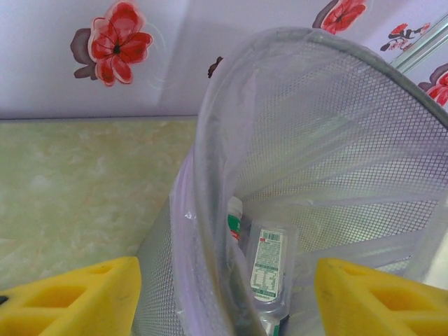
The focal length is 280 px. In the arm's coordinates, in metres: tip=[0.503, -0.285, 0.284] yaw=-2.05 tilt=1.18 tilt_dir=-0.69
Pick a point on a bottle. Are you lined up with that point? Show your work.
Bottle: at (269, 269)
Going straight down, the gripper lands at: (115, 323)
Offset right in the image ≈ 0.144 m
Offset up in the image ≈ 0.057 m
Image right, in the arm's axes = (cos(yaw), sin(yaw)) = (cos(-2.05), sin(-2.05)) = (-0.461, -0.887)
Image up, in the arm's axes = (-sin(yaw), cos(yaw)) = (0.887, -0.461)
Move = offset right * image right + offset up * image up = 0.144 * (-0.461, -0.887) + 0.057 * (0.887, -0.461) = (-0.016, -0.154) m
Goal = tip + move = (0.503, -0.285) + (-0.016, -0.154) = (0.487, -0.439) m
Distance to move = sqrt((-0.016)^2 + (-0.154)^2) = 0.155 m
Lined up (within 0.02 m)? 0.155 >= 0.02, so no
